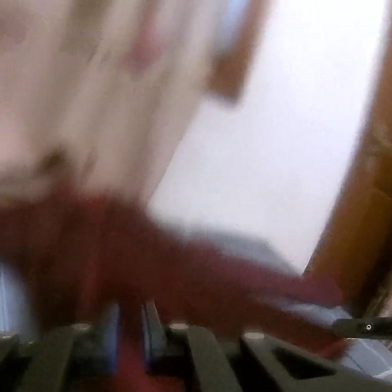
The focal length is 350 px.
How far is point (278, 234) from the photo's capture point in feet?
3.347

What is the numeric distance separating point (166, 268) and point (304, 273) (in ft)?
2.538

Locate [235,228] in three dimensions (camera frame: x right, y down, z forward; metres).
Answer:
(0.108, 0.087, 0.943)

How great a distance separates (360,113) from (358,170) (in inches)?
7.42

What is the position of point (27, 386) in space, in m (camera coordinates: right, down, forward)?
(-0.033, 0.039, 0.057)

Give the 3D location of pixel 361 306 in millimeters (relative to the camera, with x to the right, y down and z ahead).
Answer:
(747, 457, 1346)

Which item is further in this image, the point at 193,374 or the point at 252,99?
the point at 252,99

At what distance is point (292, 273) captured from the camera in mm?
781

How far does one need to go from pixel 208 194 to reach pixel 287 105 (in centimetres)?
32.0

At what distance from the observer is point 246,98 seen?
0.827 metres

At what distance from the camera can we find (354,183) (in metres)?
1.077

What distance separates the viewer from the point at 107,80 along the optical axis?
0.613 meters

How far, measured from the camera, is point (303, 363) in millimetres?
78

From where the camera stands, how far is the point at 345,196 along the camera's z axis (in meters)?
1.079

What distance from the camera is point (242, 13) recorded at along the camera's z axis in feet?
2.442

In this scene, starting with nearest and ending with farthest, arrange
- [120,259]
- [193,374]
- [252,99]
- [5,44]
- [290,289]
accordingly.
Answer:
[193,374] → [120,259] → [5,44] → [290,289] → [252,99]

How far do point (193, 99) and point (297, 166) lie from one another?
1.263ft

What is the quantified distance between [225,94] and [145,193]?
301 mm

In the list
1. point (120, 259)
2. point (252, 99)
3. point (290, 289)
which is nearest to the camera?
point (120, 259)

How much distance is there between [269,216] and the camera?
0.982m

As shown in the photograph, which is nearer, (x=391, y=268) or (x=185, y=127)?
(x=185, y=127)

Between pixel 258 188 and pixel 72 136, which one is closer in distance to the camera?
pixel 72 136

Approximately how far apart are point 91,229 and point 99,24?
37.6cm
